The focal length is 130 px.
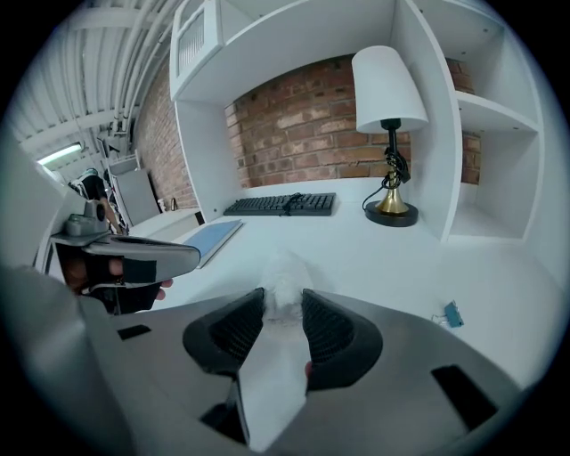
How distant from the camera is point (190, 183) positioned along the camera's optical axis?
100.3 cm

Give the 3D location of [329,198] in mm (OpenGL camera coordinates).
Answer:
(135, 80, -392)

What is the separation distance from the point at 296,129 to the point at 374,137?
0.956ft

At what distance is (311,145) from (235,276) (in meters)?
0.507

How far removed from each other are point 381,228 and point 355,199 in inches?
7.52

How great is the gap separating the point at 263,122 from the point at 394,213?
0.604 metres

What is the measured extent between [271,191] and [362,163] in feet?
1.210

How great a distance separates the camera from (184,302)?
0.158 meters

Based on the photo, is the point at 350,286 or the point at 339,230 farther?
the point at 339,230

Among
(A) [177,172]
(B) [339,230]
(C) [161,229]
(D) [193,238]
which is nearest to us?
(B) [339,230]

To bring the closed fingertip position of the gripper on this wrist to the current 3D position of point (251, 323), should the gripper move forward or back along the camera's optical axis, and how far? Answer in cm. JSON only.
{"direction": "back", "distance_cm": 2.1}

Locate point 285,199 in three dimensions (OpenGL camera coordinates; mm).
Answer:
(3, 91, -470)

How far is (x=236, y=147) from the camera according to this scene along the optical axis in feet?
2.078

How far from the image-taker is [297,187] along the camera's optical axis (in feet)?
1.629

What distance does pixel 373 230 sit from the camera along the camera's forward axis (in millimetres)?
246

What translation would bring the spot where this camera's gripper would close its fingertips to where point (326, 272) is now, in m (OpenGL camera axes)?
(0.065, -0.013, -0.071)

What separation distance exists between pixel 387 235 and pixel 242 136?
0.715 m

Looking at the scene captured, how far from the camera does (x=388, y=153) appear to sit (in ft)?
0.765

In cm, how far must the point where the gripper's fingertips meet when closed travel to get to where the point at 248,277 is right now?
10.4

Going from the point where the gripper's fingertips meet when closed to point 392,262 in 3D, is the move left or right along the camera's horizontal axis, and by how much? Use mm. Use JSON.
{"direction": "right", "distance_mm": 163}

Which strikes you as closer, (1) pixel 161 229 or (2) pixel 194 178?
(2) pixel 194 178

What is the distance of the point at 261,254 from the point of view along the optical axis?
246 millimetres

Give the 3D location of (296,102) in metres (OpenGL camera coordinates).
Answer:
(0.045, 0.470, -0.414)

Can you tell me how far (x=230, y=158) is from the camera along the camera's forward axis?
1.851 ft

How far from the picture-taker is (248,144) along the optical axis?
59.3 centimetres

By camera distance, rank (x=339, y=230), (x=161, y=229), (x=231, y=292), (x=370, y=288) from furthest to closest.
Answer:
(x=161, y=229), (x=339, y=230), (x=231, y=292), (x=370, y=288)

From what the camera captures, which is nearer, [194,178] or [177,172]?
[194,178]
